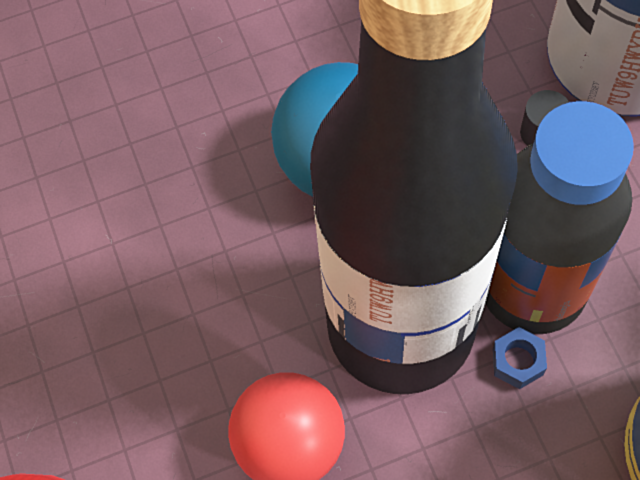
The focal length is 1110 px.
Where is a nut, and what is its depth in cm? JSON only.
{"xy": [527, 344], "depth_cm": 43.6}
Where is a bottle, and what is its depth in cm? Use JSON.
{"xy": [411, 194], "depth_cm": 29.3}
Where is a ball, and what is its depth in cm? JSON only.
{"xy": [286, 428], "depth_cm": 39.0}
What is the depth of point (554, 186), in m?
0.347
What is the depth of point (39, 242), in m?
0.470
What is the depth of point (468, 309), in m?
0.370
